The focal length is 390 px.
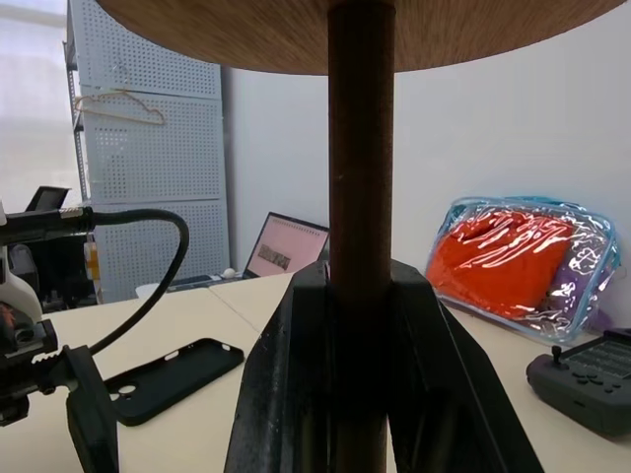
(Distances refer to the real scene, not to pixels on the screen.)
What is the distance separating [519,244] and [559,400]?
27.6 cm

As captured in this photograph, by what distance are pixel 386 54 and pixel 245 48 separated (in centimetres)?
4.7

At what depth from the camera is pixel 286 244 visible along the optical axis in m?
1.080

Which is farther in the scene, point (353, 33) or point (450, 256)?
point (450, 256)

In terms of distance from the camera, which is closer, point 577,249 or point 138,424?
point 138,424

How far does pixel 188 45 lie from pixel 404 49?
2.35 inches

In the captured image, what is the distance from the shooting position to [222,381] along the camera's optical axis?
15.77 inches

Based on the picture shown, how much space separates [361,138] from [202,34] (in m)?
0.055

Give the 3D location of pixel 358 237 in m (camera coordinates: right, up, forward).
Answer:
(0.009, 0.000, 0.073)

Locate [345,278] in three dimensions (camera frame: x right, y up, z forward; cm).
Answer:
(0.7, -0.8, 7.4)

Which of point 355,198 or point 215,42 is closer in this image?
point 355,198

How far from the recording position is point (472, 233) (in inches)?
25.44

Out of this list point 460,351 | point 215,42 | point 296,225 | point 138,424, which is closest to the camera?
point 460,351

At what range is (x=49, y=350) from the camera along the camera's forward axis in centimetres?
17.0

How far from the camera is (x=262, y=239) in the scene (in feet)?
3.929

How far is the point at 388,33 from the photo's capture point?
2.96 inches

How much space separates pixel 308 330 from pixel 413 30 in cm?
7.6

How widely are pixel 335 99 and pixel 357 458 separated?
2.81 inches

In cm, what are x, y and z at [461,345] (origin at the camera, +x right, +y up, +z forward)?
(2.5, -1.8, 6.4)

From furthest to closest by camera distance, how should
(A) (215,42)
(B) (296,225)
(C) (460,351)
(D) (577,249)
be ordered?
(B) (296,225) → (D) (577,249) → (A) (215,42) → (C) (460,351)

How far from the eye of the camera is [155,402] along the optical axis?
1.164ft

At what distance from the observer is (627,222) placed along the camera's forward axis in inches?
20.40

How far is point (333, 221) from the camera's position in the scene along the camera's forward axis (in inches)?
2.97
